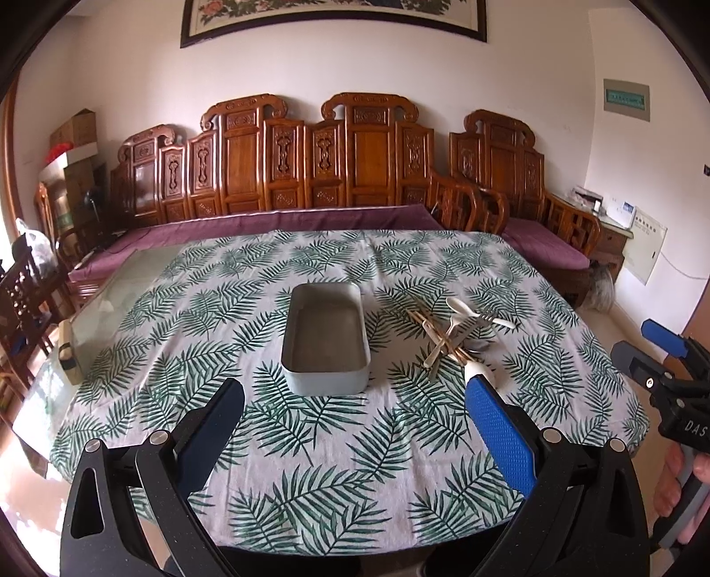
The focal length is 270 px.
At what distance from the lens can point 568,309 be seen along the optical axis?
21.11 inches

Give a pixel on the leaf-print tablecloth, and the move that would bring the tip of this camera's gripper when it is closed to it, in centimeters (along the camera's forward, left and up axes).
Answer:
(311, 444), offset (17.6, 5.4, -14.3)

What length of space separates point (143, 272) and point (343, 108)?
1.230 meters

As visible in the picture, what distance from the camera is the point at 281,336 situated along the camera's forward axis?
1.513ft

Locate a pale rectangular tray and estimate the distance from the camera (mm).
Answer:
(326,386), 352 mm

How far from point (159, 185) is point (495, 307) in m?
1.811

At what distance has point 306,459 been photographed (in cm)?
28.9

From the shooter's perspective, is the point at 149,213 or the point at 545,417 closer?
the point at 545,417

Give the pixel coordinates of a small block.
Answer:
[71,355]

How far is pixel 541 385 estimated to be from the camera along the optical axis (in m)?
0.367

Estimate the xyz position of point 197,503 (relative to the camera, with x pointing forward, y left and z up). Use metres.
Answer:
(0.218, 0.187, -0.241)

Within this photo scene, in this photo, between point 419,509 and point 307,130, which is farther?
point 307,130

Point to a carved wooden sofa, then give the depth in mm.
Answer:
[311,178], 1325 mm

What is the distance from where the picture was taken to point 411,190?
1382 mm

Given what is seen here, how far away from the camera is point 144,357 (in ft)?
1.299

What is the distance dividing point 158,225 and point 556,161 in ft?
8.691

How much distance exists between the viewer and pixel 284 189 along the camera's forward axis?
1.341 meters

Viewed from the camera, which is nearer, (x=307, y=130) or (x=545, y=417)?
(x=545, y=417)

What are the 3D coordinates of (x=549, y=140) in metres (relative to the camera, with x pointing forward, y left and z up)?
(1.249, -1.319, 1.095)

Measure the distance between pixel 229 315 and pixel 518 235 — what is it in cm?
125.1

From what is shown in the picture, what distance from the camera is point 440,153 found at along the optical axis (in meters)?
1.339
